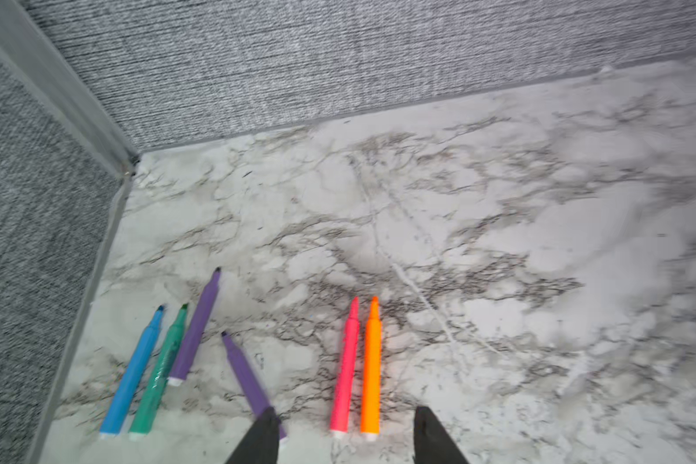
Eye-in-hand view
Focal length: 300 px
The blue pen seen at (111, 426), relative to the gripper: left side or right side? Left
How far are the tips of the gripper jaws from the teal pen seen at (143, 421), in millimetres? 272 mm
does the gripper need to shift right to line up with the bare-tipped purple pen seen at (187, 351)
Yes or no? No
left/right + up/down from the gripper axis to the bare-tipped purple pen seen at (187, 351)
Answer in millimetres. 156 mm to the left and 130 mm down
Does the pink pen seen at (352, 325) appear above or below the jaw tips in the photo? Above
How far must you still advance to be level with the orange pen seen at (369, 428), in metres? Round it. 0.10 m
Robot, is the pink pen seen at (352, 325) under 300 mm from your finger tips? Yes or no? Yes
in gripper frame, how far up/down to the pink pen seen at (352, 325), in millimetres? 105 mm down
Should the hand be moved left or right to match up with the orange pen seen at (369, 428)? Right
